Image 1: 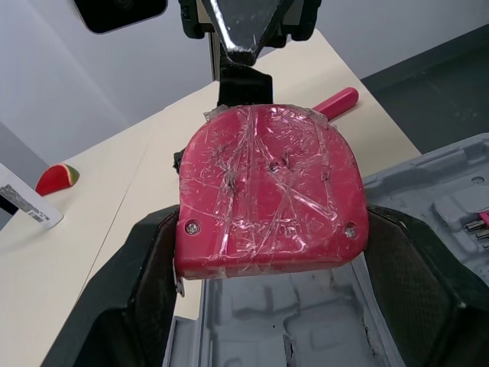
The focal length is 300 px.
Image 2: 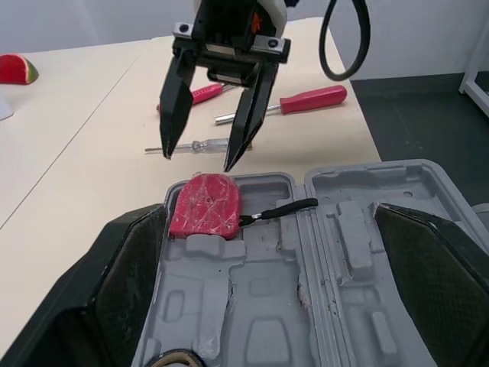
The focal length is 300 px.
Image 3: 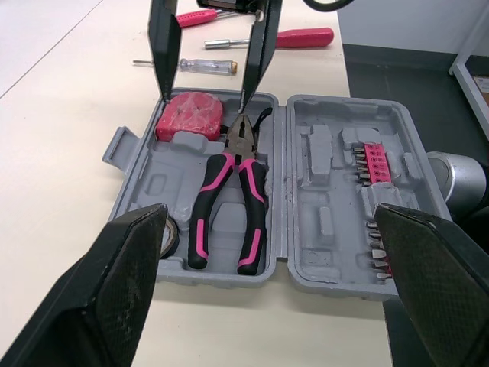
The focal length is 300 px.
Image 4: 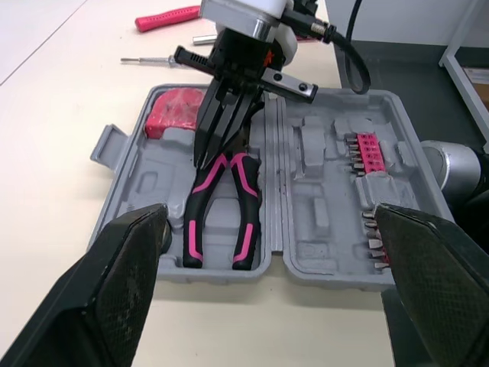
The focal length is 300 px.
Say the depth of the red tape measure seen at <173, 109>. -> 281 millimetres.
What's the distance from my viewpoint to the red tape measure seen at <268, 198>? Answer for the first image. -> 88 millimetres.
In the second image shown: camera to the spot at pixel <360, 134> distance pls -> 340 millimetres.
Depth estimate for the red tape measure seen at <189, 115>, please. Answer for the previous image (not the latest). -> 284 millimetres.
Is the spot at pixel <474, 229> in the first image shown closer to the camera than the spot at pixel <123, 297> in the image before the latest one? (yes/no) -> No.
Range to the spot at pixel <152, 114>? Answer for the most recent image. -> 277 millimetres.
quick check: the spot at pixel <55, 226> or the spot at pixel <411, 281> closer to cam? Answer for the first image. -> The spot at pixel <411, 281>.
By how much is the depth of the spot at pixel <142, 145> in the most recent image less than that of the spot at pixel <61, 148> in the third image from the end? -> 145 millimetres.
